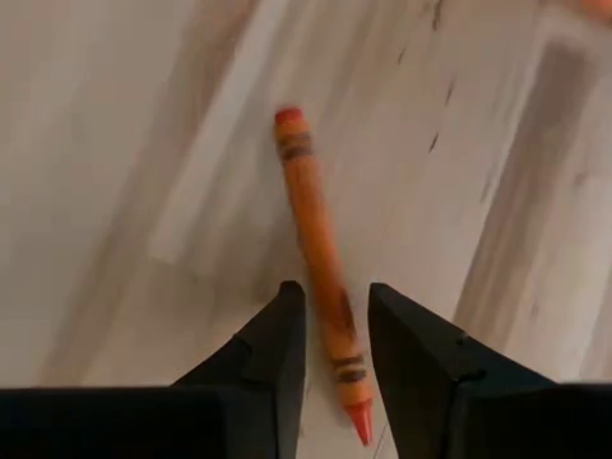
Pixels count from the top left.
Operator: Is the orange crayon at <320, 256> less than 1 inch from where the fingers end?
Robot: yes
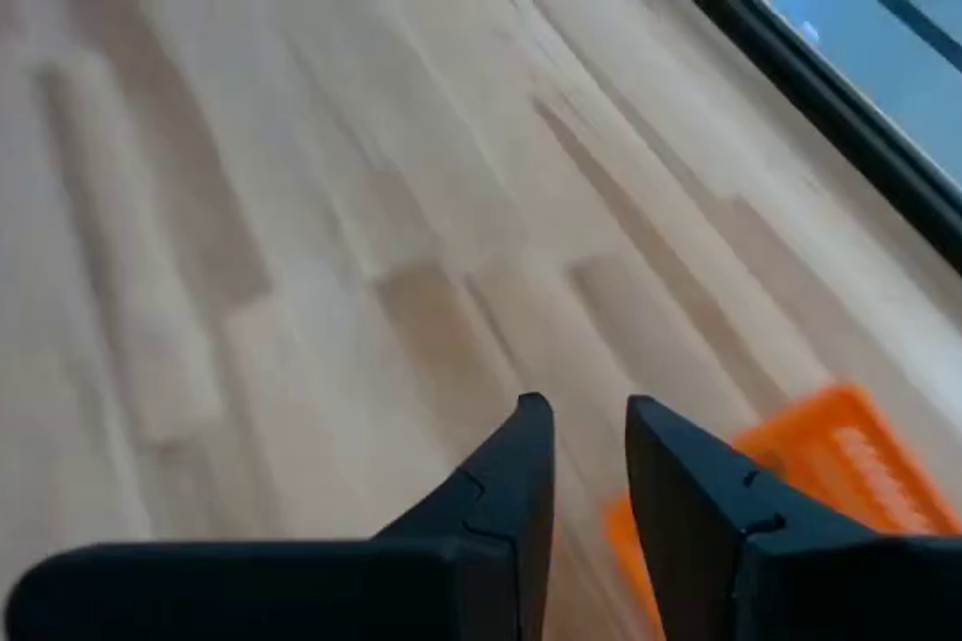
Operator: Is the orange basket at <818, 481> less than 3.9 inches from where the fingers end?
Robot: no
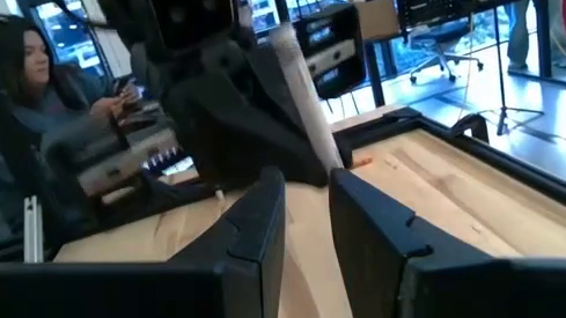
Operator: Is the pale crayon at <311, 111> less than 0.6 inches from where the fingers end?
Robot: no
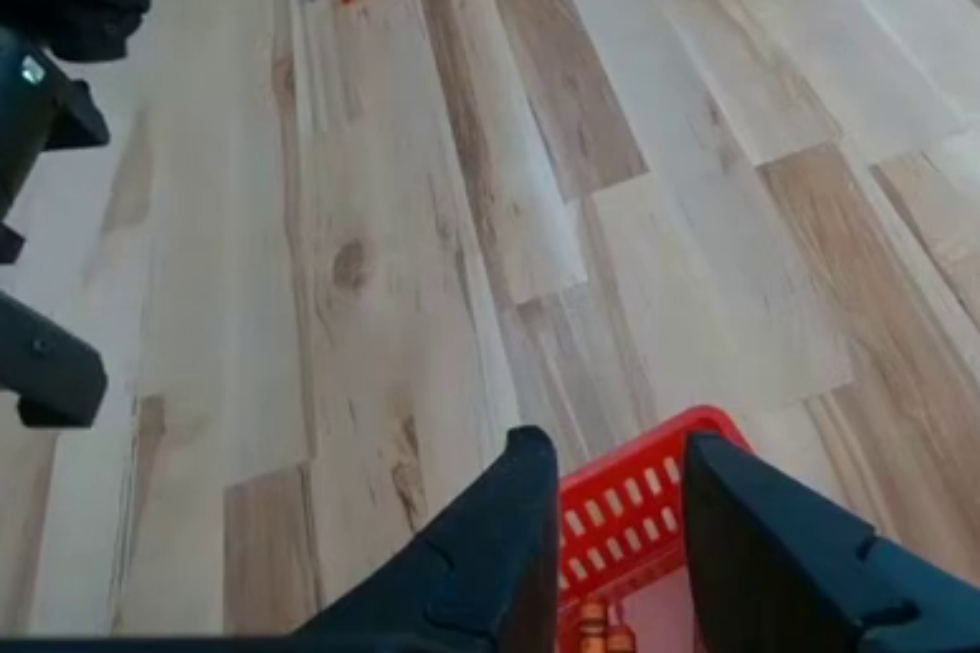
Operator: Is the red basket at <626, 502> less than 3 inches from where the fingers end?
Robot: no
